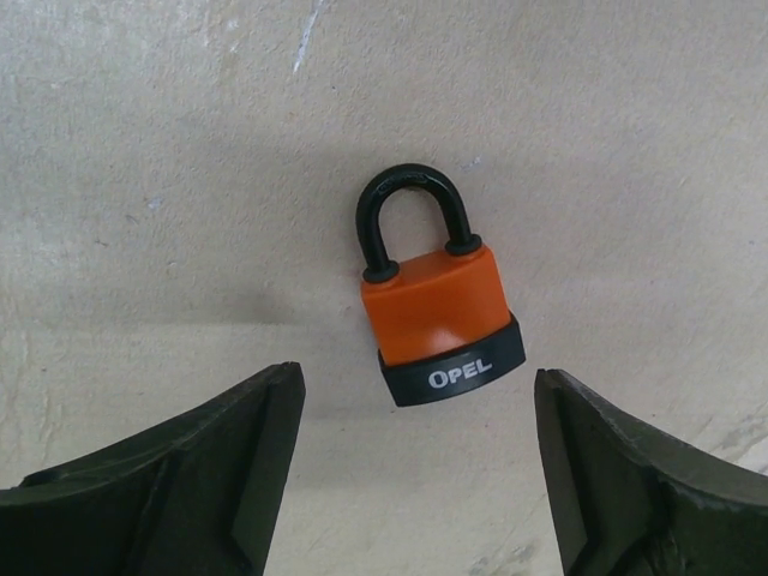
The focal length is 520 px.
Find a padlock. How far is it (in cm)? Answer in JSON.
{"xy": [442, 318], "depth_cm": 15.5}
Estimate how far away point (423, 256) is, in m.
0.165
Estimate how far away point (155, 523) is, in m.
0.071
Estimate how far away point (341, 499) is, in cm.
21.0
